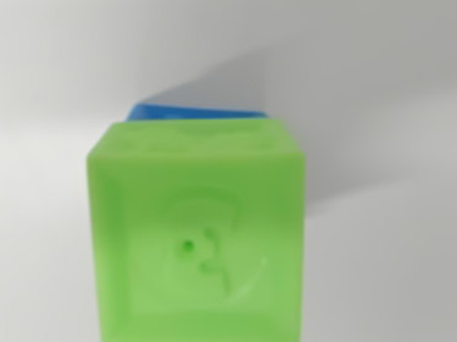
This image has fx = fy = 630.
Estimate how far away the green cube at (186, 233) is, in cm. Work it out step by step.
Physical span ≈ 5.4 cm
Edges: (93, 235), (301, 232)
Apparent span = √((301 - 93)² + (235 - 232)²) = 208 px
Distance from the camera = focal length · physical span / apparent span = 630 · 5.4 / 208 = 16.4 cm
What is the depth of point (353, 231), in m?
0.272
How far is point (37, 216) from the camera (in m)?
0.274
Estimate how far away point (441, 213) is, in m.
0.269
